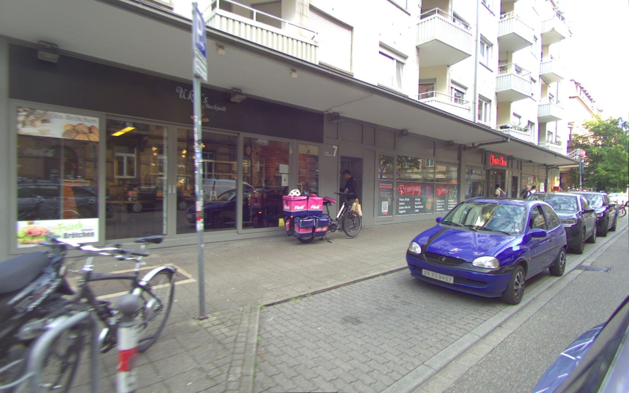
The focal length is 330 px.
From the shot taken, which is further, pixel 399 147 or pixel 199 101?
pixel 399 147

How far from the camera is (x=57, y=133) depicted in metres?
5.33

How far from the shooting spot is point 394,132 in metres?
11.6

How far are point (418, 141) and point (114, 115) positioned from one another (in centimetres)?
1044

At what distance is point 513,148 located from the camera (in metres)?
17.4

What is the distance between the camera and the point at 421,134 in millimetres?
12791

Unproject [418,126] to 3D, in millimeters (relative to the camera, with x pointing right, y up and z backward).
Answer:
(3894, 2300, -11737)

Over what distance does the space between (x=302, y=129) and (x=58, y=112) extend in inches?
204

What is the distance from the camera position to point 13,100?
4910 millimetres

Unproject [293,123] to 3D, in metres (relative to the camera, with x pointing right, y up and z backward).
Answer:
(-0.44, 1.75, -8.55)

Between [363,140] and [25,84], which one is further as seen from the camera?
[363,140]

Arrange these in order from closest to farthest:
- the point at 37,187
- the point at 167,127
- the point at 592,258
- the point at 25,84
the point at 25,84
the point at 37,187
the point at 167,127
the point at 592,258

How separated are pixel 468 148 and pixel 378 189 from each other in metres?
7.47

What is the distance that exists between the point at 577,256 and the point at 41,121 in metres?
11.2

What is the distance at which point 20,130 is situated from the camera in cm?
499

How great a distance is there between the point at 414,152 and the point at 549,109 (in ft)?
51.5

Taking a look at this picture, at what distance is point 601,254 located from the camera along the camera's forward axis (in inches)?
319

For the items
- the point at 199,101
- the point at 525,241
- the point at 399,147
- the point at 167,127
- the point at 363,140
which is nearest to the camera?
the point at 199,101

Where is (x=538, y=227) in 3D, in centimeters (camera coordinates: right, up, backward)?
(347, -51, -495)

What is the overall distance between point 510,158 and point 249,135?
18302 millimetres

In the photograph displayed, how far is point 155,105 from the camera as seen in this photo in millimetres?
6254

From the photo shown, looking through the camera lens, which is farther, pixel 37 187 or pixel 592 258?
pixel 592 258

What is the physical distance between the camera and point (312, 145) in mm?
9062
